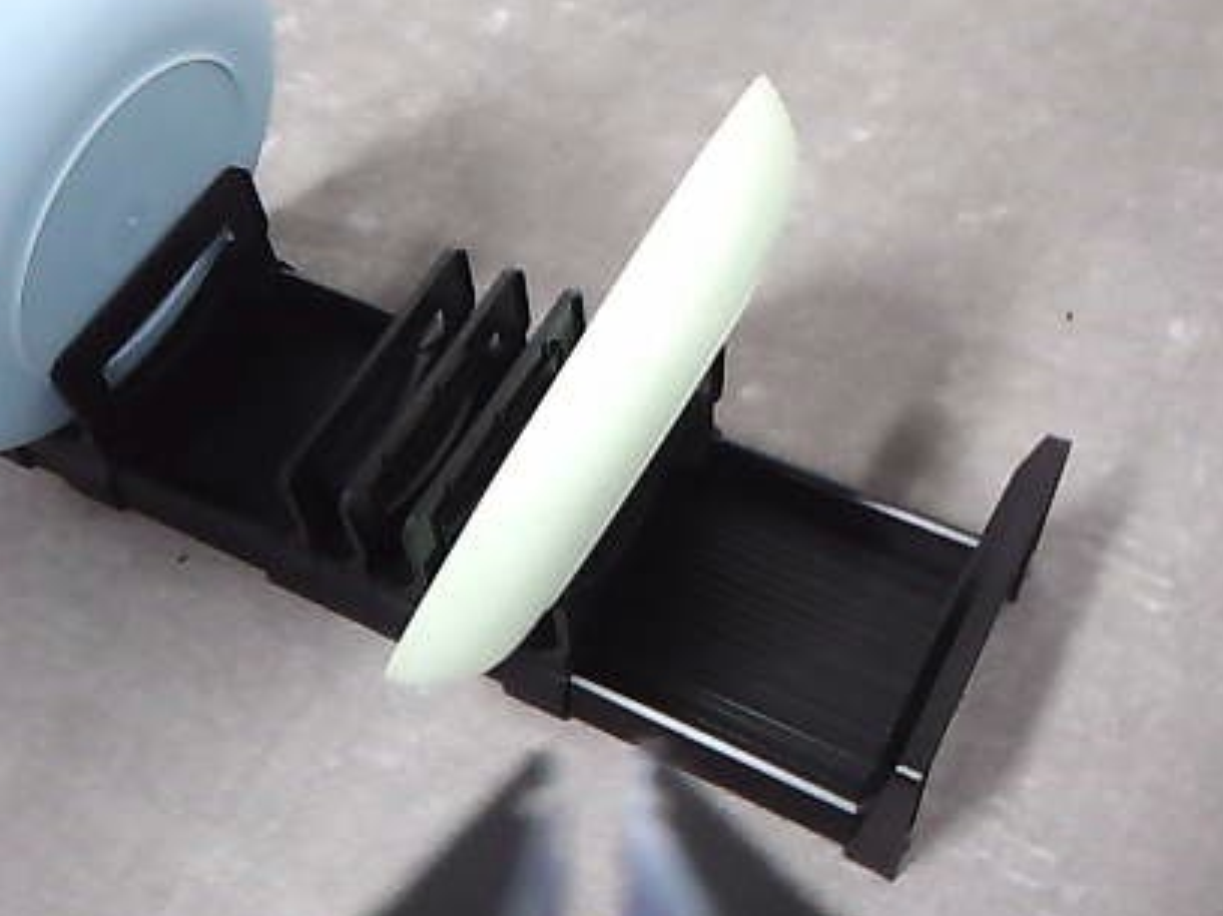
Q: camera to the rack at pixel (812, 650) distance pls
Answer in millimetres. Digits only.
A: 447
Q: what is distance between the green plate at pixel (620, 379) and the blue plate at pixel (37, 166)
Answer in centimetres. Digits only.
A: 18.5
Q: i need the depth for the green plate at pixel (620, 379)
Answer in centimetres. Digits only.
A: 29.3
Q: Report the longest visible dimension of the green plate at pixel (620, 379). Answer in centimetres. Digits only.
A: 16.9
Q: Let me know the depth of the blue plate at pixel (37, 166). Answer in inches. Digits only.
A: 14.5
